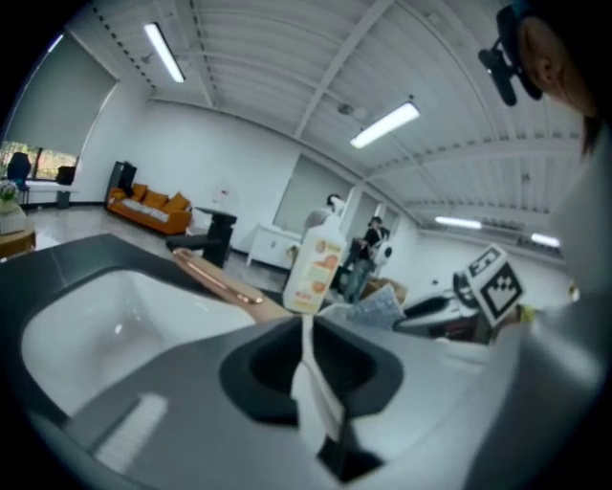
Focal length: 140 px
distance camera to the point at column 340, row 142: 238 centimetres.
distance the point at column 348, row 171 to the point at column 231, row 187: 254 centimetres.
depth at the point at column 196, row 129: 192 centimetres.
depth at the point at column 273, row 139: 248 centimetres.
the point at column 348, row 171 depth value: 307 centimetres.
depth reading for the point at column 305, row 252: 34 centimetres.
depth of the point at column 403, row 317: 19 centimetres.
